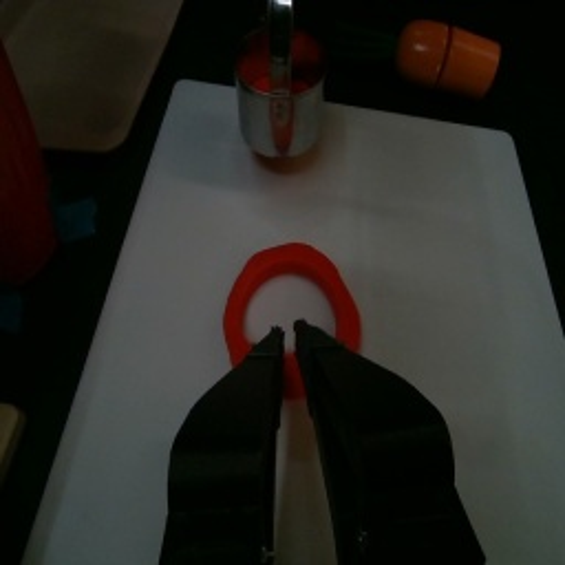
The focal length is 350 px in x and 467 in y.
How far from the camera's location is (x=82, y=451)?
0.13 metres

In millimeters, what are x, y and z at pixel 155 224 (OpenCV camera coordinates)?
(-65, -23, 176)

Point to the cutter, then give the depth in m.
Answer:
[283,107], 0.161 m

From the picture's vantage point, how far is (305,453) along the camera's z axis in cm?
13.5

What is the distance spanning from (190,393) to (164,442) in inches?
0.67

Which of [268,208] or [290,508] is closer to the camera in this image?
[290,508]

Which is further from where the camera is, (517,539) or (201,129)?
(201,129)

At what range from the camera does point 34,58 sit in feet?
0.73

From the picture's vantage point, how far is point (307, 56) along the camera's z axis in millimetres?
173

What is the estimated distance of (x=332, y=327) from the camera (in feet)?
0.52

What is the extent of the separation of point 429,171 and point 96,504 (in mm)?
201

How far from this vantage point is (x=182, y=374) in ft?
0.48

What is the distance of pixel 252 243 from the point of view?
0.17 metres

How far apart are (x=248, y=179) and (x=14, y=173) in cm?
10.4

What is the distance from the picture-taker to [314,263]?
0.16 meters

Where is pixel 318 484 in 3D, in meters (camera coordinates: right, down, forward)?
(0.014, 0.057, 0.131)

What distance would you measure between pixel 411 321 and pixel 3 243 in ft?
0.59

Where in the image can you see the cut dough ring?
(283, 259)
